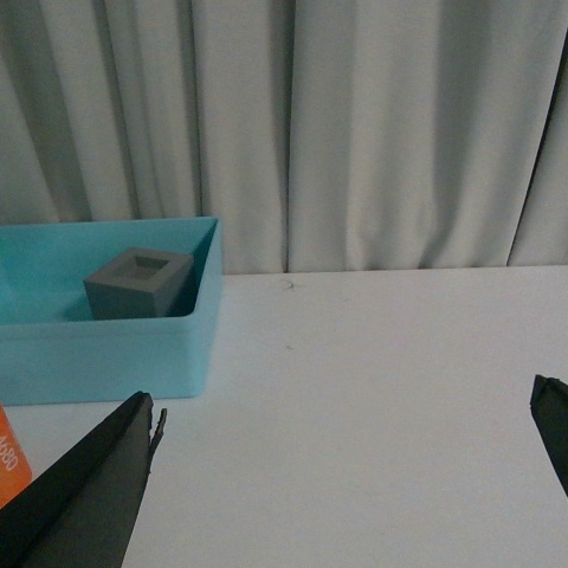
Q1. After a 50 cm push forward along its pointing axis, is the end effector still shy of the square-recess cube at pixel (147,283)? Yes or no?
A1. no

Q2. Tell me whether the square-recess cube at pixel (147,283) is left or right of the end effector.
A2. left

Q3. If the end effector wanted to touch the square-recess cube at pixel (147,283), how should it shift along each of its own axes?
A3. left: 15.7 cm, then down: 17.5 cm, then forward: 36.1 cm

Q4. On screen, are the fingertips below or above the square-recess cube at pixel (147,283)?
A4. below

